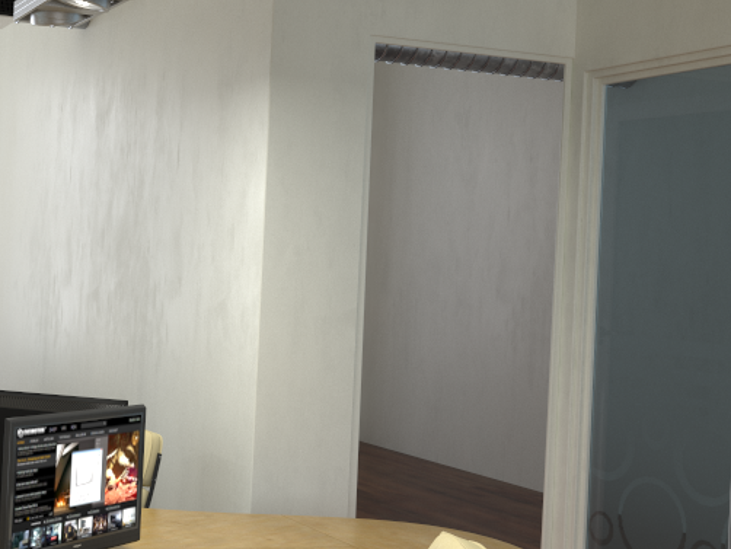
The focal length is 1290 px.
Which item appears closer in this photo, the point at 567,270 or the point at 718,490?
the point at 718,490

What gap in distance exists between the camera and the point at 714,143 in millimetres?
6550

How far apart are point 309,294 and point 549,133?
238 inches

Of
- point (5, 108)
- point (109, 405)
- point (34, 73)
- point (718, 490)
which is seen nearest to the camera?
point (109, 405)

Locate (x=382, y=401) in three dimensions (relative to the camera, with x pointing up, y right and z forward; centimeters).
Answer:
(-135, 15, 1427)

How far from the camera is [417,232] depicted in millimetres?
13828

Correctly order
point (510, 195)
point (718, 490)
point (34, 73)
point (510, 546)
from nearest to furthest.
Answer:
1. point (510, 546)
2. point (718, 490)
3. point (34, 73)
4. point (510, 195)

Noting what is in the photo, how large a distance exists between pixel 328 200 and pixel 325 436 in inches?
46.2

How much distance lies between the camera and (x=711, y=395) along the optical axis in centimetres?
651

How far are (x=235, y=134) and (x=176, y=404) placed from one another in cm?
158

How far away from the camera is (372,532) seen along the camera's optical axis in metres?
5.59

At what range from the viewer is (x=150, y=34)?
25.5 ft

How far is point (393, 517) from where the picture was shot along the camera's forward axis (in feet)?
33.2

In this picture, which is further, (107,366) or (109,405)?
(107,366)

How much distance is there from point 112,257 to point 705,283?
11.6 feet

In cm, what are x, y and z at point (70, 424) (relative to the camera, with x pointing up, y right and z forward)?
(-52, -99, 432)

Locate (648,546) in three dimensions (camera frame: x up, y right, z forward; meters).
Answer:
(-1.32, 1.33, 6.81)

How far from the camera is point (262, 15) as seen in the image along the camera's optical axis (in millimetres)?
6462

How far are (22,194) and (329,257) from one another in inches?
173

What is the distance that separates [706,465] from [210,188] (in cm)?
273

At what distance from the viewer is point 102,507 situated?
4.52 meters

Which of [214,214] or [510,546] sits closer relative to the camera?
[510,546]

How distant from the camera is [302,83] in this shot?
254 inches
